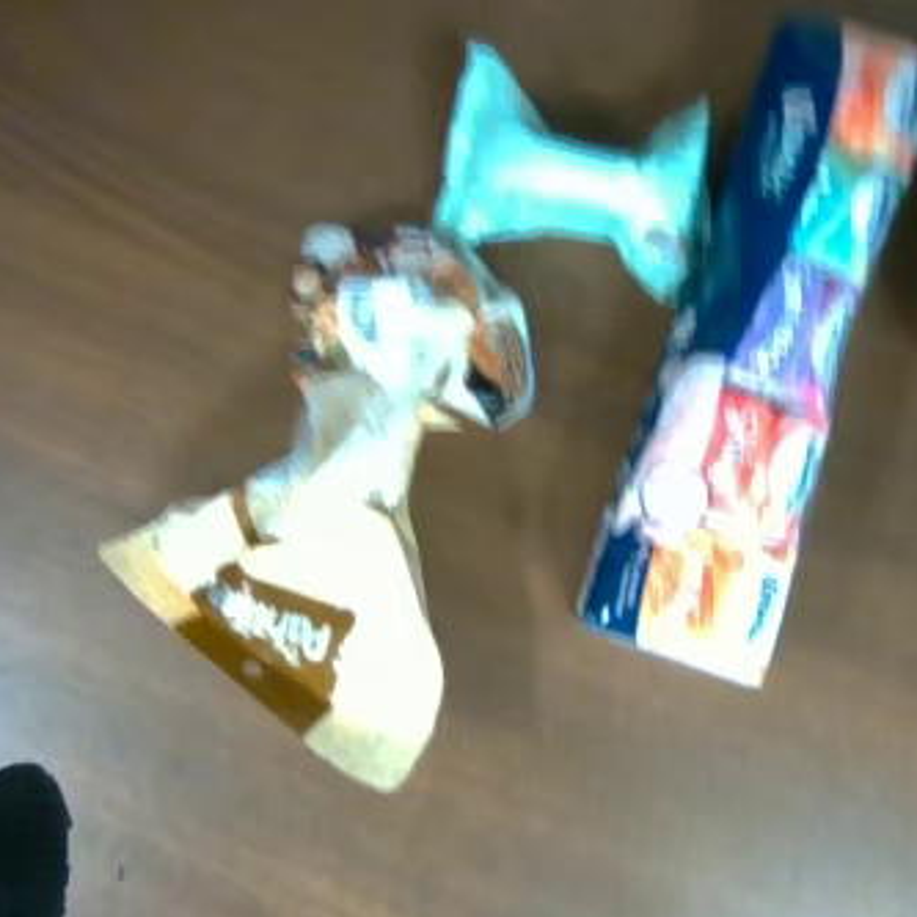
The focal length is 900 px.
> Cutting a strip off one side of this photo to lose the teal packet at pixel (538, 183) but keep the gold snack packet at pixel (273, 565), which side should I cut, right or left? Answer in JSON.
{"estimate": "right"}
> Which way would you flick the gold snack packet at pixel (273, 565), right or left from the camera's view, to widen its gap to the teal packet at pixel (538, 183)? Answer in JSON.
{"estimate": "left"}
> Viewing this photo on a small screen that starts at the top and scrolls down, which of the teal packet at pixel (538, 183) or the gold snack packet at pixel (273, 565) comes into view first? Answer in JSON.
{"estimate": "the teal packet"}
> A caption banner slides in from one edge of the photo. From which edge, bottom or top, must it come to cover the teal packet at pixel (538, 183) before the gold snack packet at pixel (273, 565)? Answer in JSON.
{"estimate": "top"}
